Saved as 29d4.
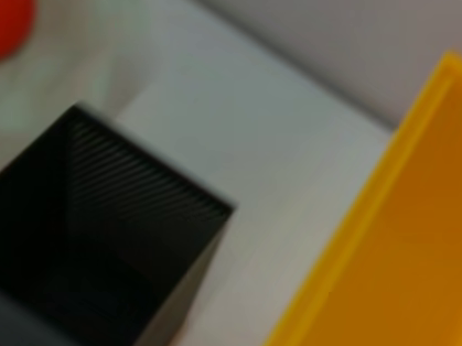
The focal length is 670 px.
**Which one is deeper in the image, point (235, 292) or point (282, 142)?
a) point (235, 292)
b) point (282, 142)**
b)

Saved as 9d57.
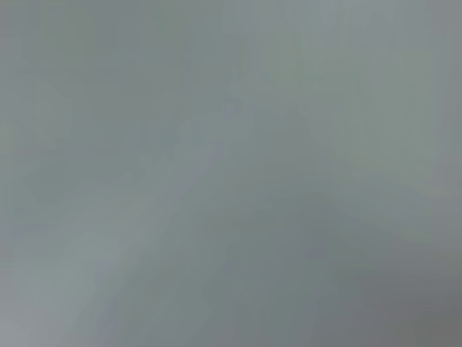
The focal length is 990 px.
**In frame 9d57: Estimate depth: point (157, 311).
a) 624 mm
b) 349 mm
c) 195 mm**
c)

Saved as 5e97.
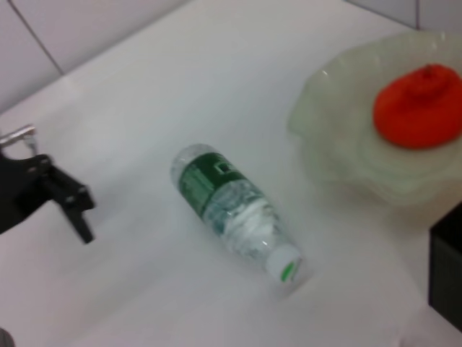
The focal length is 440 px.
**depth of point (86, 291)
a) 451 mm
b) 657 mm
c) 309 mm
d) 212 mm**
a)

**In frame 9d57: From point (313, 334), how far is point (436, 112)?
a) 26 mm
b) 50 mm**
b)

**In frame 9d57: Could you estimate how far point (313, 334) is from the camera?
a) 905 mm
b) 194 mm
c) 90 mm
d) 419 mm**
b)

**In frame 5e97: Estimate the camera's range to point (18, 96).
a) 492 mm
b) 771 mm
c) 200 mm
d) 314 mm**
b)

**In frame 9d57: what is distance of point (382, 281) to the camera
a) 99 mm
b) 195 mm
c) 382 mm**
b)

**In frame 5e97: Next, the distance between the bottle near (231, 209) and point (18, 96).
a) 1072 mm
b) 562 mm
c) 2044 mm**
b)

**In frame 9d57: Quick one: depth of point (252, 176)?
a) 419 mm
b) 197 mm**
b)

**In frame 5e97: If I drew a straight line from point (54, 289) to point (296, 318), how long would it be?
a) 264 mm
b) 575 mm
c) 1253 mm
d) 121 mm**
a)

